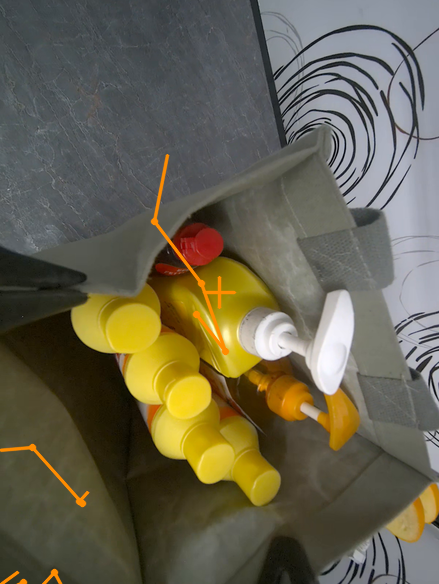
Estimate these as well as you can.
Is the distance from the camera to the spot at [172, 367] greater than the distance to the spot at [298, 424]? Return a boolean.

false

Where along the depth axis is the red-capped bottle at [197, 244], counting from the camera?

about 161 mm

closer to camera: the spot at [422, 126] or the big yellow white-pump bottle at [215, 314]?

the big yellow white-pump bottle at [215, 314]

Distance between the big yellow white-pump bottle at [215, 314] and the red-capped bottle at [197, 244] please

about 55 mm

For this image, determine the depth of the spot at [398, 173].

about 380 mm

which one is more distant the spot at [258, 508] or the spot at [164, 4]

the spot at [164, 4]

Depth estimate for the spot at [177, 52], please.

about 351 mm

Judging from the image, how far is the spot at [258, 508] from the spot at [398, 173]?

about 460 mm

